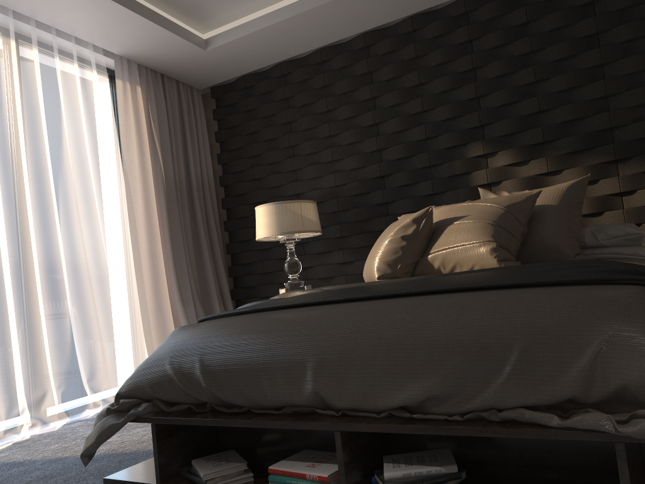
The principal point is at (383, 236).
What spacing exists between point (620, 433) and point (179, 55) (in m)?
4.05

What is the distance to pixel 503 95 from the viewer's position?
3656mm

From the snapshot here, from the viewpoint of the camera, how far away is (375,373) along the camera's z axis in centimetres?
162

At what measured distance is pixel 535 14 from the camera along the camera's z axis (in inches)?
140

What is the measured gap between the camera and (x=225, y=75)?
472 centimetres

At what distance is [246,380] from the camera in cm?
185

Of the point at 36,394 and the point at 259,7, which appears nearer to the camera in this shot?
the point at 36,394

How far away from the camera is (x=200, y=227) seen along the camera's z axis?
4584 mm

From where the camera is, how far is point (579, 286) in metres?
1.62

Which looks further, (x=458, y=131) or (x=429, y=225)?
(x=458, y=131)

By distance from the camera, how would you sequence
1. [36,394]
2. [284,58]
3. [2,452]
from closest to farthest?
[2,452]
[36,394]
[284,58]

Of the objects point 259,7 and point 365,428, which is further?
point 259,7

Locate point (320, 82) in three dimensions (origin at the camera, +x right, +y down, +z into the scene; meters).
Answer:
(-0.49, -1.21, 4.36)

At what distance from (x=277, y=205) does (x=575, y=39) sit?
7.15ft

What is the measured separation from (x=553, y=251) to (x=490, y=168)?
1.06 m

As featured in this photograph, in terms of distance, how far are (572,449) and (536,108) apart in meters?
2.47

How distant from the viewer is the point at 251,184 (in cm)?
473

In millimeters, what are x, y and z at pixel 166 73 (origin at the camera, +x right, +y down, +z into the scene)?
(-1767, -1329, 4519)

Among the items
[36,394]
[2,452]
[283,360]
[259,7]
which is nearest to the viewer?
[283,360]

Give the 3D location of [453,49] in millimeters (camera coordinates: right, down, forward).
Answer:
(484, -1294, 3837)

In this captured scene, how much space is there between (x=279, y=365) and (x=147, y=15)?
113 inches

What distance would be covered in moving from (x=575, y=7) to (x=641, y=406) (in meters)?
2.89

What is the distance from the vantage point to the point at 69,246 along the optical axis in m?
3.54
